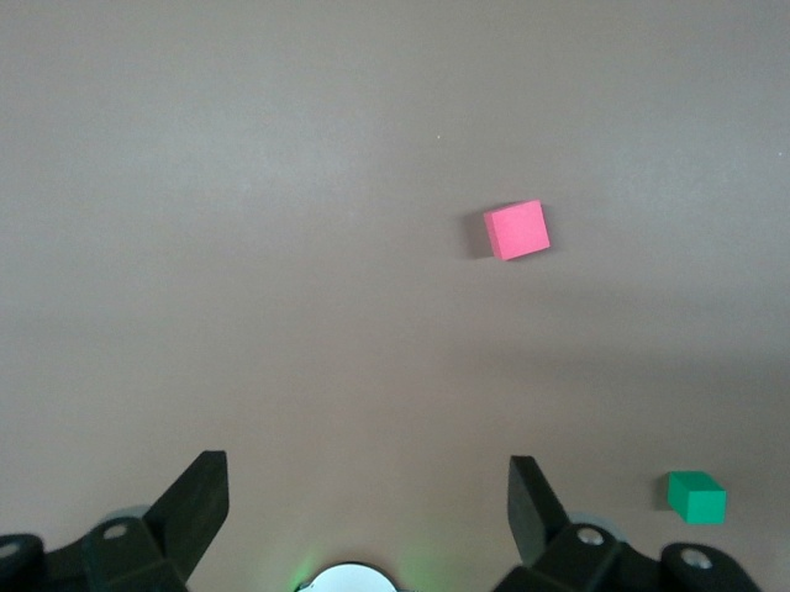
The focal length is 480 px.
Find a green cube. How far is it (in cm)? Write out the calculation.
Location: (698, 498)
Opposite edges: (697, 471), (697, 523)
Size in the image = 523 - 471 = 52 px
True size ≈ 6.9 cm
Depth = focal length * true size / size in the image = 480 * 6.9 / 52 = 63.7 cm
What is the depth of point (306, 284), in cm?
65.5
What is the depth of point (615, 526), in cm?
70.4
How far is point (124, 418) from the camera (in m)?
0.699
